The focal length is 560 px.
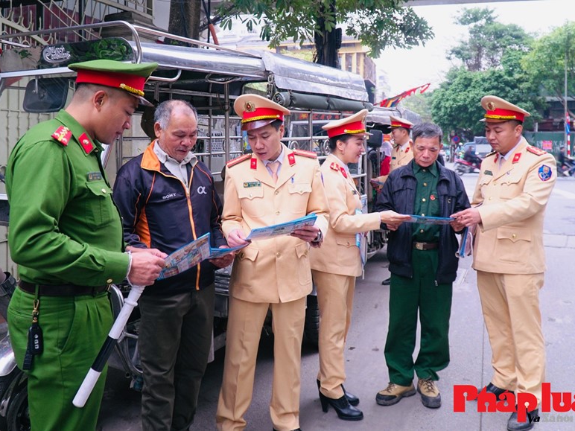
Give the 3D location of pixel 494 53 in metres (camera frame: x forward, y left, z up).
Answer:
(42.53, -15.85, 12.45)

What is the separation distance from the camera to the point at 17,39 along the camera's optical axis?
17.0ft

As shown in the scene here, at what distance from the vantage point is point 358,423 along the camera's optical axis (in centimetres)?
362

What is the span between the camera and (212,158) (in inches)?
249

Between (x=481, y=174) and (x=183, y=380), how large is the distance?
8.19 feet

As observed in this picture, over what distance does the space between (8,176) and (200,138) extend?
3.76m

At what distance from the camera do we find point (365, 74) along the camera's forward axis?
4944cm

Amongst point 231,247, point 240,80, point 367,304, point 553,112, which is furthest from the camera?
point 553,112

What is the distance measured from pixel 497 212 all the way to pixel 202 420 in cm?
234

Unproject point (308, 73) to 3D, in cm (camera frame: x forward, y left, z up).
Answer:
(493, -19, 126)

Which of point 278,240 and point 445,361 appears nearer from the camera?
point 278,240

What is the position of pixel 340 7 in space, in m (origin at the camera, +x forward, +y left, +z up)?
(8.56, -0.81, 3.20)

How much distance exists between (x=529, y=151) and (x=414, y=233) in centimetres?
93

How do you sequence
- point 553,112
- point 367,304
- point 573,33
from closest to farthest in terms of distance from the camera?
point 367,304, point 573,33, point 553,112

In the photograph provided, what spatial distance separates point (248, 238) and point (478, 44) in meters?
44.7

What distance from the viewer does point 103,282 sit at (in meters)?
2.12

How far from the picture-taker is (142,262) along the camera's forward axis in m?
2.16

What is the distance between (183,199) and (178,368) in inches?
37.9

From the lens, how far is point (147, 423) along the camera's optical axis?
9.65ft

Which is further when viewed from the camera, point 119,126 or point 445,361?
point 445,361

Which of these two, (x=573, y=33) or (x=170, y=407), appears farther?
(x=573, y=33)

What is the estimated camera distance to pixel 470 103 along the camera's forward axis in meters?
37.5

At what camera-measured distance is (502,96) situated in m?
35.8
